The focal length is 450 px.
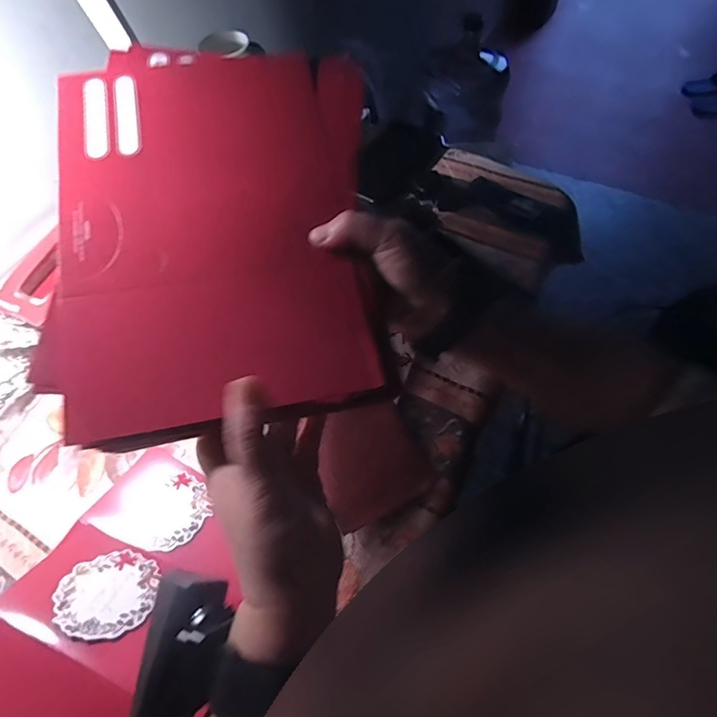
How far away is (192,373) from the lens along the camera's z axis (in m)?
0.263

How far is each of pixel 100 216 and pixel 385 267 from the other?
180 millimetres

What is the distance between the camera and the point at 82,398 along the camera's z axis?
24.5 cm

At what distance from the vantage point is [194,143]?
12.03 inches

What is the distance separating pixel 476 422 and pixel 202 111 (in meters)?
0.344

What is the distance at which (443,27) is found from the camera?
1.362m

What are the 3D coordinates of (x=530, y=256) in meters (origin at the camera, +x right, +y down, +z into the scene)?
(0.206, -0.123, 0.543)

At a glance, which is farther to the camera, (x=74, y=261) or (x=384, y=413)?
(x=384, y=413)

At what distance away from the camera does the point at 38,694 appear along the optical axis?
28.6 centimetres

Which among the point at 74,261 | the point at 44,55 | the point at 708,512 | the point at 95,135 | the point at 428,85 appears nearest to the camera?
the point at 74,261

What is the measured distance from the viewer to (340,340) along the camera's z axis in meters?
0.270

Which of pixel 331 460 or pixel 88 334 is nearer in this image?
pixel 88 334

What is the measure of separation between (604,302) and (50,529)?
51.34 inches

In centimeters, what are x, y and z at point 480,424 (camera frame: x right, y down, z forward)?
(11.6, 6.4, 43.3)

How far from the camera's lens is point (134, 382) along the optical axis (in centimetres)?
25.5

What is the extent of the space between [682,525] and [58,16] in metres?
0.806

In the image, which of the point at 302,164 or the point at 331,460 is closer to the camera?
the point at 302,164

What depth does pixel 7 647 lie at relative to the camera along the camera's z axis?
0.302 meters

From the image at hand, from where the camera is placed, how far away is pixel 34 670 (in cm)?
29.4

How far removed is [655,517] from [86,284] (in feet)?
1.471

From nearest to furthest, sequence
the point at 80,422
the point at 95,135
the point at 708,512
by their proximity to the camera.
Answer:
the point at 80,422
the point at 95,135
the point at 708,512

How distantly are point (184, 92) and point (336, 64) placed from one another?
0.111m

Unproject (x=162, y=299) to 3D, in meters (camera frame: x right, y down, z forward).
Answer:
(-0.117, -0.035, 0.271)
